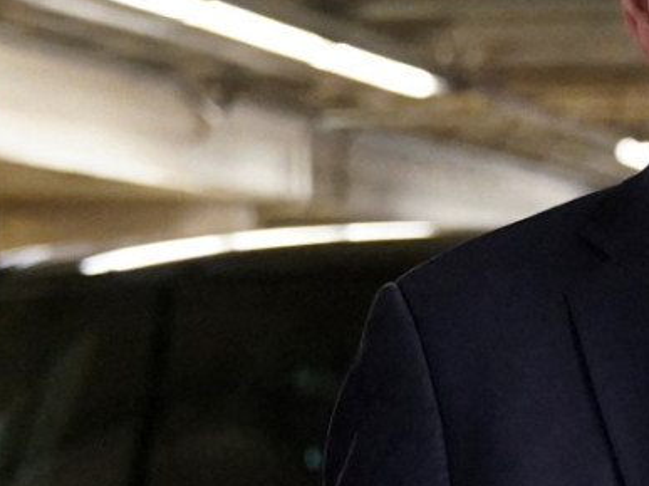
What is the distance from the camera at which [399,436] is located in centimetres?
164

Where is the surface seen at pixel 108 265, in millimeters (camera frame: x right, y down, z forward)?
(-325, 34, 4067)

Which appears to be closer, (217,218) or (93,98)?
(93,98)

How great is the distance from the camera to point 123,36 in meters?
15.5

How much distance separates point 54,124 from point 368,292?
465 inches

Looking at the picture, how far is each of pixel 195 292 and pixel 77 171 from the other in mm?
11974

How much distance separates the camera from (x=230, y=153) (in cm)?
1838

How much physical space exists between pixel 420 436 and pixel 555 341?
102mm

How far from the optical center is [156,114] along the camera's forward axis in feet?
56.2

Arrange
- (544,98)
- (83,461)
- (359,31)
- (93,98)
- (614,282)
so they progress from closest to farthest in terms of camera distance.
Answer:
(614,282) → (83,461) → (359,31) → (93,98) → (544,98)

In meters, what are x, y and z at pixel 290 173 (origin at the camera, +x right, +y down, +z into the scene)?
(-0.24, -0.50, 19.56)

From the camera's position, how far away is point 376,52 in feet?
43.8

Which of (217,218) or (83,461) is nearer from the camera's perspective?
(83,461)

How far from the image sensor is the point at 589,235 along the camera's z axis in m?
1.69

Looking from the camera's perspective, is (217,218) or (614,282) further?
(217,218)

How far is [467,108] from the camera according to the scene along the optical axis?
19.1 metres

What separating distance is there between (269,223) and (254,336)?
17.6 metres

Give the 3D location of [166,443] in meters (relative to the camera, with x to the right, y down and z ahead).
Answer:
(-0.22, 0.28, 3.72)

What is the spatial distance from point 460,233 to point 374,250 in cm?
12

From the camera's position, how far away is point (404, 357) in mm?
1648

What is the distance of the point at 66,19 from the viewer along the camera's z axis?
47.9ft

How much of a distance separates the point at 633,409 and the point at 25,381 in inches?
94.7

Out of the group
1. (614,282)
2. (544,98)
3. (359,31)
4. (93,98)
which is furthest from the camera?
(544,98)
